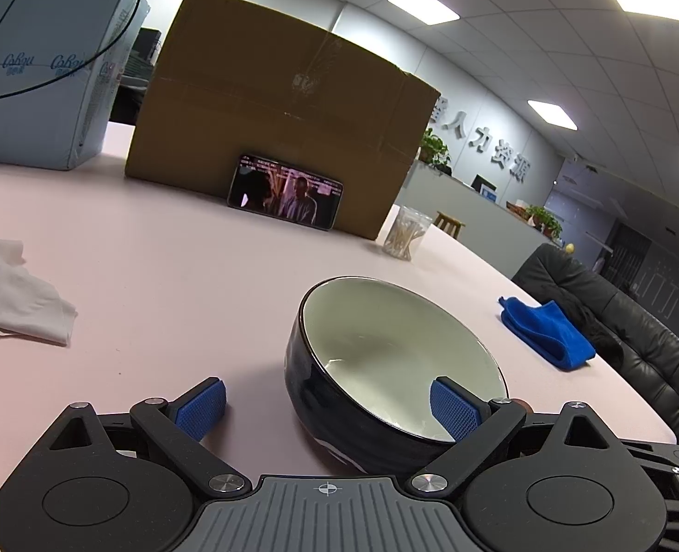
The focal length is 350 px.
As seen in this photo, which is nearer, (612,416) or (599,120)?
(612,416)

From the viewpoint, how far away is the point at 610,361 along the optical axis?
50.64 inches

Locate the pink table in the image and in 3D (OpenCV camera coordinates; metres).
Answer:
(180, 283), at (-0.118, 0.004, 0.238)

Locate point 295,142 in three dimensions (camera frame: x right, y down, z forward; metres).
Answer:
(-0.063, -0.196, 0.481)

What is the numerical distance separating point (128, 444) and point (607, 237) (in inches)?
286.72

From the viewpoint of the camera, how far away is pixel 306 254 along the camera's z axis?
0.403 m

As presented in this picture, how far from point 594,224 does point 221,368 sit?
7.193m

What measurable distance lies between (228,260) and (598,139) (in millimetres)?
5317

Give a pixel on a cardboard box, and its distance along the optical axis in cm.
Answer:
(282, 131), 46.6 cm

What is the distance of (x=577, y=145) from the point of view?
168.74 inches

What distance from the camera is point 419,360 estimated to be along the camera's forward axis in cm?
19.9

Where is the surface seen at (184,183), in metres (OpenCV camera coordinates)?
(-0.221, -0.136, 0.451)

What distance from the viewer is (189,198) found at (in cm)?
42.6

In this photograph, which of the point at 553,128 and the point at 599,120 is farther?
the point at 553,128

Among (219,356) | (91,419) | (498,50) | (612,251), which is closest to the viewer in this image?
(91,419)

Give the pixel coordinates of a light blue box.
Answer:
(28,71)

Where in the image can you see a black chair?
[629, 340]

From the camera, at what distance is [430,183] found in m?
3.147

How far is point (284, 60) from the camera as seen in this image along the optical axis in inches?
16.38

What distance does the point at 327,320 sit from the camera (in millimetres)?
182

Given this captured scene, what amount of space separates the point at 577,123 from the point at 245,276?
16.799 ft

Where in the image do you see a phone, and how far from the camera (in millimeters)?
(284, 198), 491 millimeters

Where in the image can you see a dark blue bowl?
(352, 395)
